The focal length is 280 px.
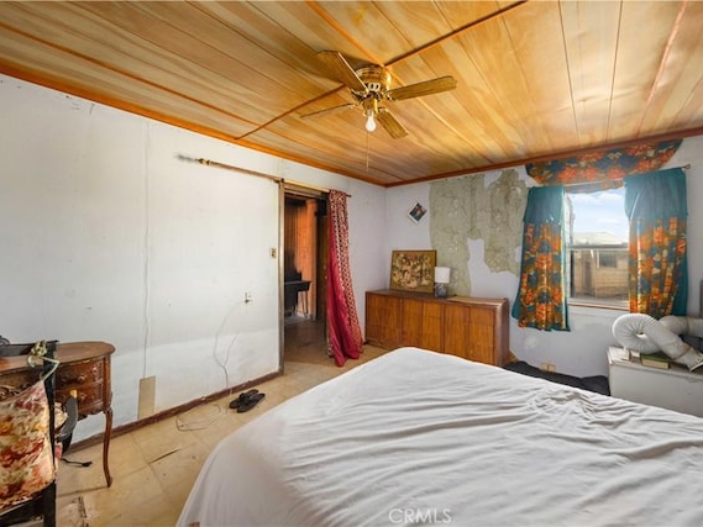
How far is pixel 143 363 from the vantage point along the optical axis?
2.26 meters

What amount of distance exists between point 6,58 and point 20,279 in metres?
1.26

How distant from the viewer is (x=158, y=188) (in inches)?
90.4

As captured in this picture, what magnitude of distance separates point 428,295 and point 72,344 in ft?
11.4

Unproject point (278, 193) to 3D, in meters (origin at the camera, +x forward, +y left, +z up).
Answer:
(3.11, 0.79, 0.77)

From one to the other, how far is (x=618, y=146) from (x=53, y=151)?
4.58 meters

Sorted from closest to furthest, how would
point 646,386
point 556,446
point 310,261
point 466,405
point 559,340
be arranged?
point 556,446 < point 466,405 < point 646,386 < point 559,340 < point 310,261

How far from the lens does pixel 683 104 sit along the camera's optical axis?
1970 millimetres

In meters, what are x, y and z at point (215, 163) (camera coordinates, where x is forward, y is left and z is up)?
(2.59, 1.22, 0.90)

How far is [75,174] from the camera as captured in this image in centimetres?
195

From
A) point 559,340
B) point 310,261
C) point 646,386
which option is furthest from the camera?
point 310,261

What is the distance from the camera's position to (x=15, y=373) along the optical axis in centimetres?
112

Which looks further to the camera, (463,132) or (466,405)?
(463,132)

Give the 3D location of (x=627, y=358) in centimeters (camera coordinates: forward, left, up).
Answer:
(236, -235, -81)

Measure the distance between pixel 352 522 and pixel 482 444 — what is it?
21.2 inches

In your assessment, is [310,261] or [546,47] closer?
[546,47]

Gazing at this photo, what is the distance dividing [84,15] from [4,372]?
5.06 feet

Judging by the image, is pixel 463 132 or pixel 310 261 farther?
pixel 310 261

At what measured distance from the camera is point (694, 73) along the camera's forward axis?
5.31ft

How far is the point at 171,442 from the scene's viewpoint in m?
2.06

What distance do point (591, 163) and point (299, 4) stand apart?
10.2ft

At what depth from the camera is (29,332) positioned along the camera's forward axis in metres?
1.82

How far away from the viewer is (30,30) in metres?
1.42
